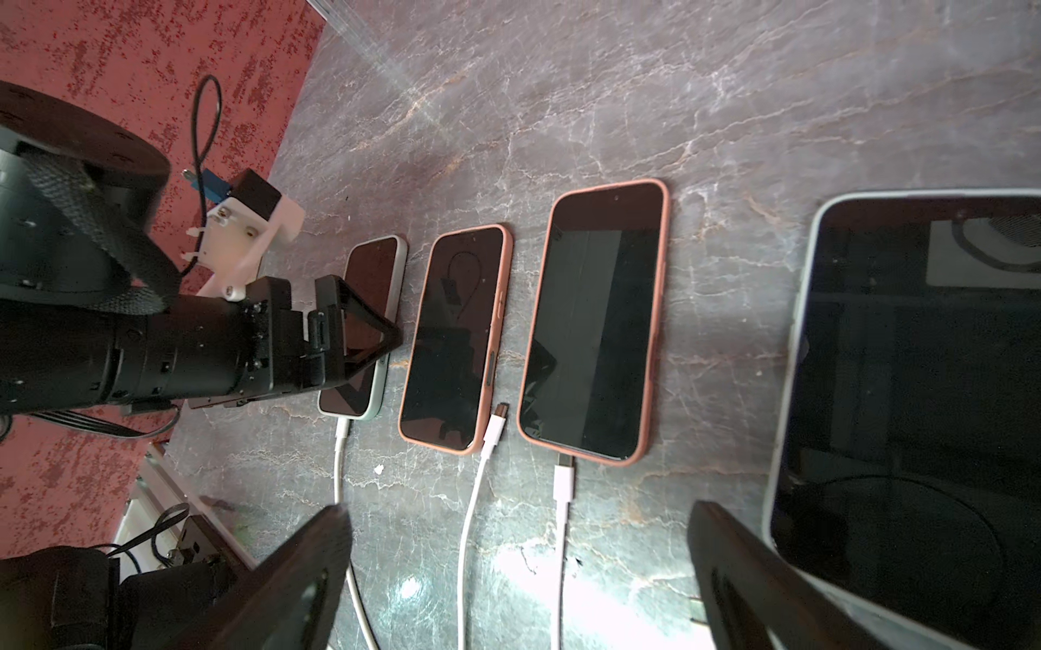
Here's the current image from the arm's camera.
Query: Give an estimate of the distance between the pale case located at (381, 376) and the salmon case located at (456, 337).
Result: Approx. 8cm.
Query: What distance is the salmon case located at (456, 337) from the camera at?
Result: Approx. 26cm.
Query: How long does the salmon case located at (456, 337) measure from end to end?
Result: Approx. 15cm.
